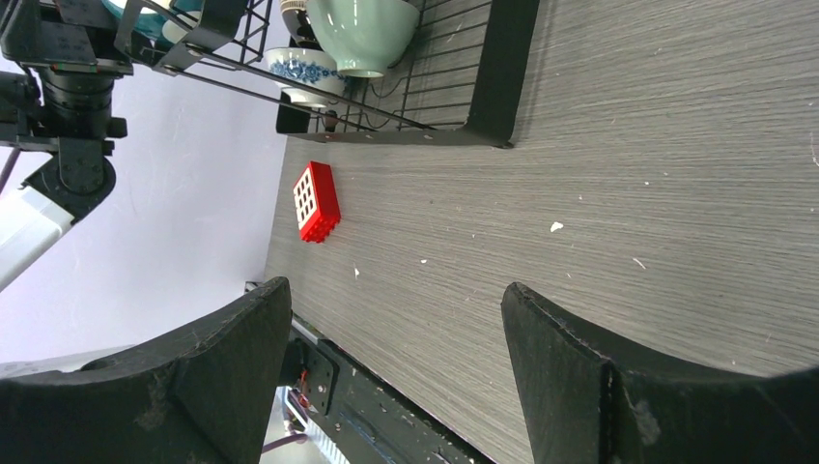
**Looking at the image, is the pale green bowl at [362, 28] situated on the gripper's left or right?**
left

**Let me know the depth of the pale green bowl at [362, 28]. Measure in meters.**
0.402

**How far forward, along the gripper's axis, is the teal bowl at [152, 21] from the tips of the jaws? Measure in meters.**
0.225

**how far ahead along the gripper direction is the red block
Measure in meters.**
0.335

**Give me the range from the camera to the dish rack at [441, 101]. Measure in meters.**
0.423

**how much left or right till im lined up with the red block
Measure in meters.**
left by 0.119

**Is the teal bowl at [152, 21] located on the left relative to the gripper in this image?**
Yes.

